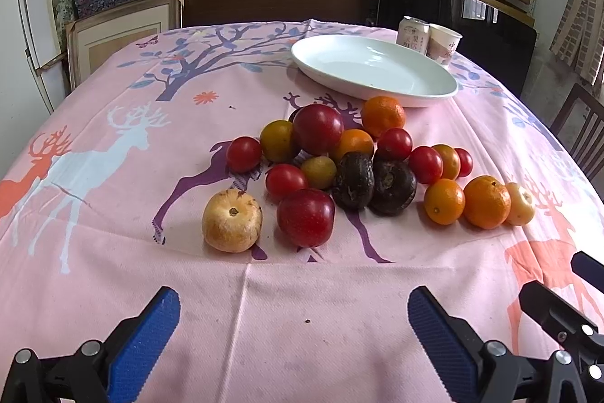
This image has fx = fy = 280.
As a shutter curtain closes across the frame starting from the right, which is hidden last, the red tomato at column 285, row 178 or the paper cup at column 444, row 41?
the red tomato
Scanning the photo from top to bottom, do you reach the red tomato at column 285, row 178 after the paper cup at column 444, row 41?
yes
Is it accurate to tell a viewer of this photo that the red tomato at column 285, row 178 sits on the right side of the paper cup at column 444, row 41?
no
